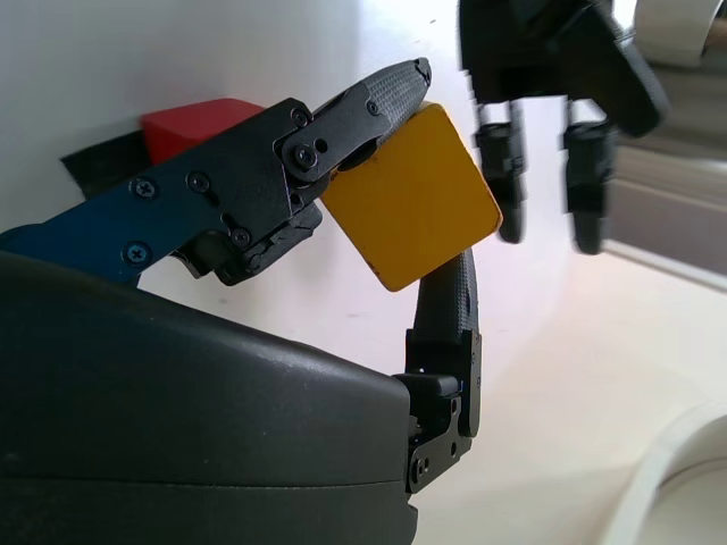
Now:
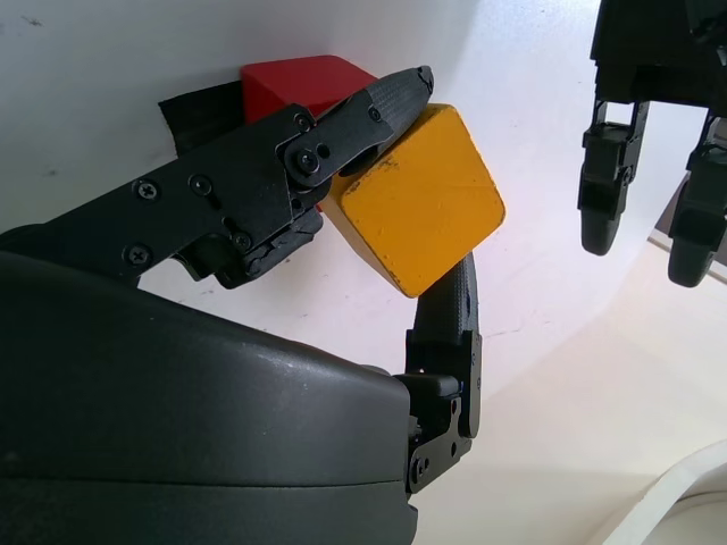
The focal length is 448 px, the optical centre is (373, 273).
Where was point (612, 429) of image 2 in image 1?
[587, 426]
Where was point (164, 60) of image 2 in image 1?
[60, 117]
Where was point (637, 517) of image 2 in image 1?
[629, 506]
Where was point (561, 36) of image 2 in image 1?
[442, 62]
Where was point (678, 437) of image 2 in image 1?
[649, 420]
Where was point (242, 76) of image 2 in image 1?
[143, 125]
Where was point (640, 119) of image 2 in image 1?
[515, 116]
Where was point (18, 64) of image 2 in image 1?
out of view
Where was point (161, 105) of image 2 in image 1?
[64, 160]
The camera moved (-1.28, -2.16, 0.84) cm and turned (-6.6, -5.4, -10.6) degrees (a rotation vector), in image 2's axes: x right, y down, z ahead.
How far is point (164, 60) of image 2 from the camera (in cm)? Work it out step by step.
Match in image 1: (60, 117)
Lens distortion: small
With the camera's turn undone = (60, 117) rotated by (6.6, 5.4, 10.6) degrees = (142, 15)
Parallax in y = 15 − 60 = -45 px
Pixels from centre = 15 − 273 = -258 px
Depth = (focal length × move down − pixels from centre × move ahead) ÷ parallax = (448 × (-2.16) − (-258) × 0.84) ÷ (-45) = (-967.68 − (-216.72)) ÷ (-45) = -750.96 ÷ (-45) = 16.7 cm
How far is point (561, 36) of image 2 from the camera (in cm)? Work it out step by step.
Match in image 1: (442, 62)
Lens distortion: small
With the camera's turn undone = (442, 62) rotated by (6.6, 5.4, 10.6) degrees = (538, 11)
Parallax in y = 11 − 36 = -25 px
Pixels from centre = 11 − 273 = -262 px
Depth = (focal length × move down − pixels from centre × move ahead) ÷ parallax = (448 × (-2.16) − (-262) × 0.84) ÷ (-25) = (-967.68 − (-220.08)) ÷ (-25) = -747.6 ÷ (-25) = 29.9 cm
